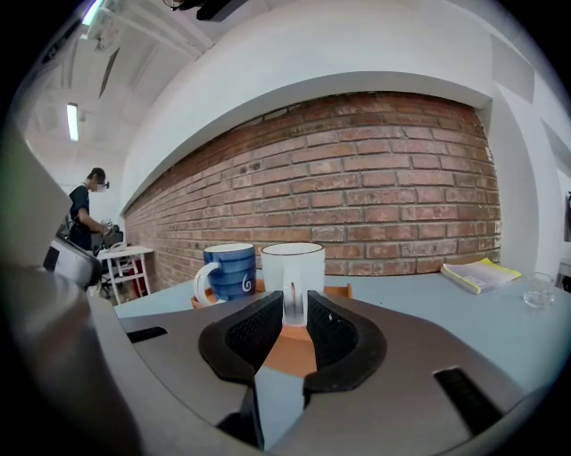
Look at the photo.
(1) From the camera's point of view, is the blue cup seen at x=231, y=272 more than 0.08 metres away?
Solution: Yes.
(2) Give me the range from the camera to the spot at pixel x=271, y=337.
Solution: Estimated at 0.085 metres.
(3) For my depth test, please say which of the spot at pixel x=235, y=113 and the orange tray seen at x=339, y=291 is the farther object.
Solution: The spot at pixel x=235, y=113, it's more distant.
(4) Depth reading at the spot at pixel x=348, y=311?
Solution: Depth: 0.070 metres.
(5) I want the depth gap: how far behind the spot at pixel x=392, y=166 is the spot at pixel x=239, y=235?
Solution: Around 0.221 metres deeper.
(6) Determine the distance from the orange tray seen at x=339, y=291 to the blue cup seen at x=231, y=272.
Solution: That's roughly 0.171 metres.
